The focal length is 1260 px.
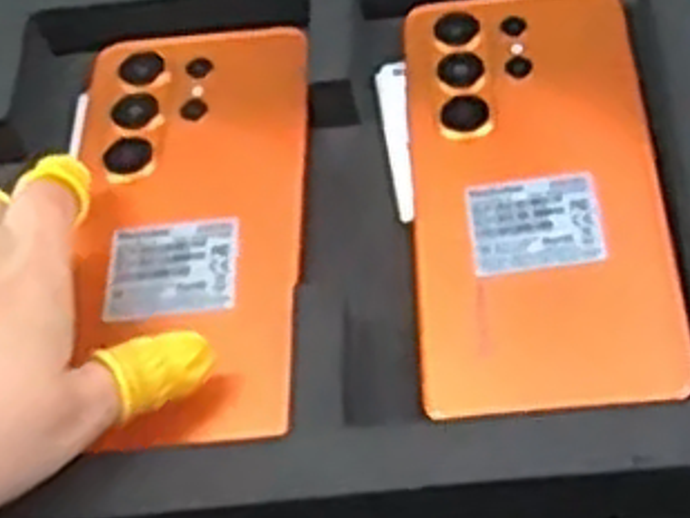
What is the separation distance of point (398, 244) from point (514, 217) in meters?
0.037

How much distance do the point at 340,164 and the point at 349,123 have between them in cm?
1.9

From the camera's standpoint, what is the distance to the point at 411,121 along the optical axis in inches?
16.60

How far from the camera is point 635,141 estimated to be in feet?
1.301

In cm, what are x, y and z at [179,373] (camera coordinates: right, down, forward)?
(-4.4, 3.1, 34.8)

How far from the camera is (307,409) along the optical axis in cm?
34.5

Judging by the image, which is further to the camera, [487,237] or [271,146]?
[271,146]

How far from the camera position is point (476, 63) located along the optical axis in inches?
16.73

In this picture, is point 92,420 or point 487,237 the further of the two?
point 487,237

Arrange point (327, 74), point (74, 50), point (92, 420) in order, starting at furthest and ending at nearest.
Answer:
point (74, 50)
point (327, 74)
point (92, 420)

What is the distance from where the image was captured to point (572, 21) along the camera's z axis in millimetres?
432

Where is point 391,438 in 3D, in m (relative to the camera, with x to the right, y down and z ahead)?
(0.013, 0.048, 0.338)

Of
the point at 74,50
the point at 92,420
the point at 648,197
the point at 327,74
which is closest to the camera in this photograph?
the point at 92,420

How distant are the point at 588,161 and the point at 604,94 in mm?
30

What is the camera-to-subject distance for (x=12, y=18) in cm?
46.5

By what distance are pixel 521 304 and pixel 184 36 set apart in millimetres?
169

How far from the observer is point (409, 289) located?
15.00 inches

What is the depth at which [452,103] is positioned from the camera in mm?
416

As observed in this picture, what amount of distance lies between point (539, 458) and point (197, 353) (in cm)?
9.8

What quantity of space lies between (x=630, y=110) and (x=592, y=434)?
0.126 meters

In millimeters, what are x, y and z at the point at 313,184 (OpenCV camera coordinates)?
(-10, -24, 414)

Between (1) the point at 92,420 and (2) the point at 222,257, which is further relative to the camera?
(2) the point at 222,257

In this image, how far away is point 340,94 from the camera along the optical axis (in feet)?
1.399
